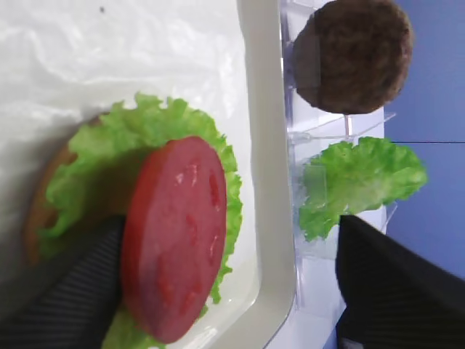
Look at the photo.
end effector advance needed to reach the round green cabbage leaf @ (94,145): 0.02m.
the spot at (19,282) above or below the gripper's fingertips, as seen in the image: Below.
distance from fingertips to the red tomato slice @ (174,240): 0.02m.
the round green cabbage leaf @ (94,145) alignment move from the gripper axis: Left 0.05m, up 0.03m.
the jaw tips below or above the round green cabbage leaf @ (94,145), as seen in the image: Below.
